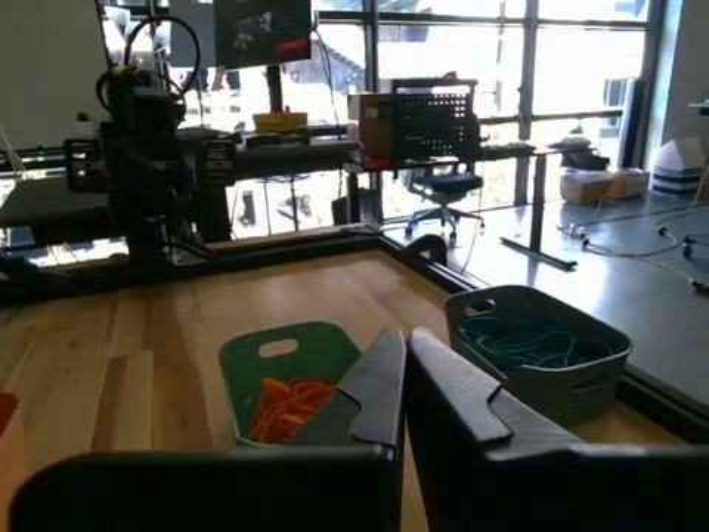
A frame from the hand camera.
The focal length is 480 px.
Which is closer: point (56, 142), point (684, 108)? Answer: Point (56, 142)
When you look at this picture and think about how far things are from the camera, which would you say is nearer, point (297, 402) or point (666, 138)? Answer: Point (297, 402)
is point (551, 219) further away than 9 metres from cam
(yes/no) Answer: No
